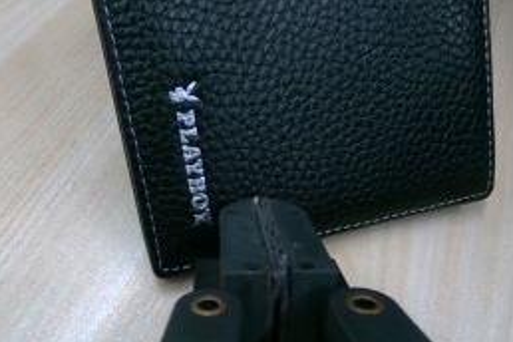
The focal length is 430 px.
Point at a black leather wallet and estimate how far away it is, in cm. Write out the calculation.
Position in the image: (299, 74)
Edges: (119, 122), (488, 42)
Size in the image = √((488 - 119)² + (122 - 42)²) = 378 px
Real size ≈ 10.4 cm
Distance from the camera = focal length · real size / size in the image = 430 · 10.4 / 378 = 11.8 cm
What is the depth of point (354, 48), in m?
0.11
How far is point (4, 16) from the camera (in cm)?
16.9
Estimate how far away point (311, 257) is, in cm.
7.7
